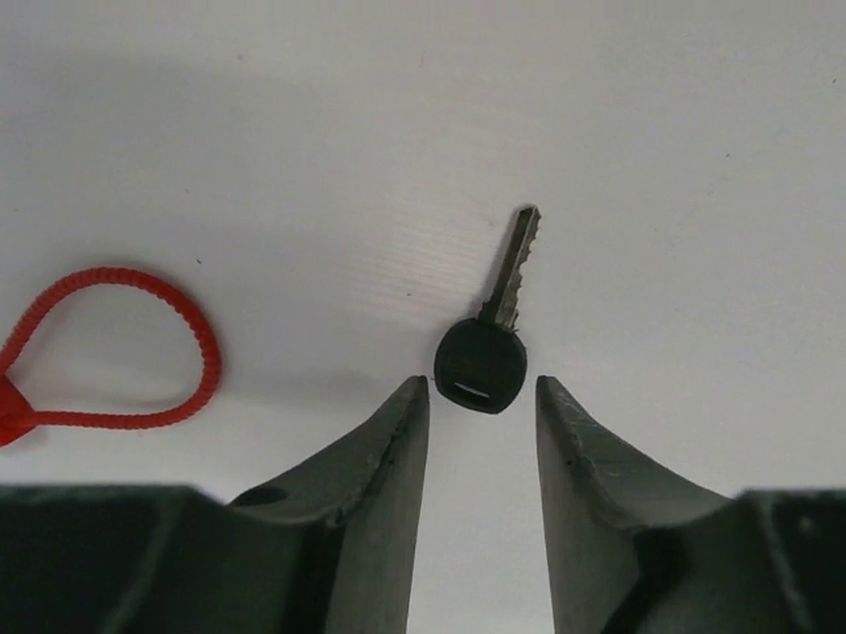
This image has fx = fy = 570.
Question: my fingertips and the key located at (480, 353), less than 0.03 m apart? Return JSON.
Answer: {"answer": true}

